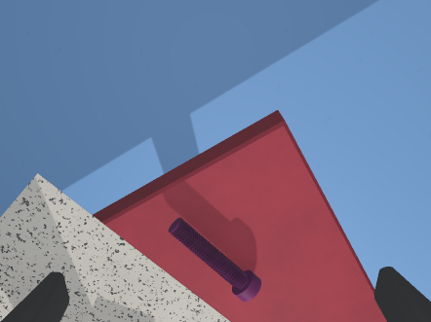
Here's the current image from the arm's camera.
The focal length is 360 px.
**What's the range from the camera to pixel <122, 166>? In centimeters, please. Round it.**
88 centimeters.

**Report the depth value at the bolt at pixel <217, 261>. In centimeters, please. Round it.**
The camera is 22 centimeters from the bolt at pixel <217, 261>.

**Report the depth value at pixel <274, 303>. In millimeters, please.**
It's about 251 millimeters away.

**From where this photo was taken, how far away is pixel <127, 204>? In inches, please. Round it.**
About 9 inches.

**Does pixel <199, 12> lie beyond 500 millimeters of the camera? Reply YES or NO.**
YES

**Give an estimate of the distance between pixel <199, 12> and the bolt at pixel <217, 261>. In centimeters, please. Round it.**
The distance is about 65 centimeters.

